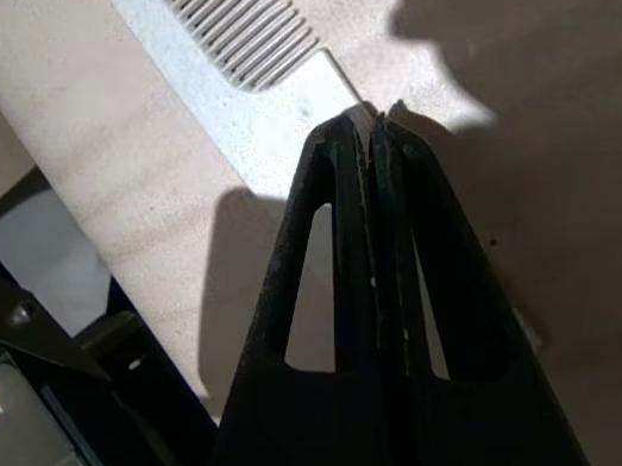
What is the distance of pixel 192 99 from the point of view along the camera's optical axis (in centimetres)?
14.0

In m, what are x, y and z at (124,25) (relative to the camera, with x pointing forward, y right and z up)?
(0.142, -0.035, 0.039)

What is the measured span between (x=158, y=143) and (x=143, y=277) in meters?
0.031

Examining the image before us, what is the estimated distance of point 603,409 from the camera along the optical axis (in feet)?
0.418

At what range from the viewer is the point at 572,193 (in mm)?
120

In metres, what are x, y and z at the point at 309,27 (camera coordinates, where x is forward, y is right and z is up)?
(0.128, 0.000, 0.035)

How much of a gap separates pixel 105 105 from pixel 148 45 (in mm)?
17

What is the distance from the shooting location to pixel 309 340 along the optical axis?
0.140m

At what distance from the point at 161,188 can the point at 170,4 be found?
0.117 feet

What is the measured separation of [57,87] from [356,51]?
0.066 m

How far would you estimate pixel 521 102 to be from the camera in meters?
0.119

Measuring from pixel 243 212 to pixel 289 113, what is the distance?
0.021 metres

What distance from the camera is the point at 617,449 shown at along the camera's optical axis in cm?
12.9

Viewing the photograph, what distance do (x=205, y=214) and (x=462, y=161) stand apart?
0.051m

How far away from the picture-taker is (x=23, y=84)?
0.159m

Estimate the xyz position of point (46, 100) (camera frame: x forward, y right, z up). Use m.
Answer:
(0.157, -0.055, 0.028)

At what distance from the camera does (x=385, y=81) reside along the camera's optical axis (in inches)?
4.93

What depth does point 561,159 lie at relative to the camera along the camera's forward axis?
0.119 m
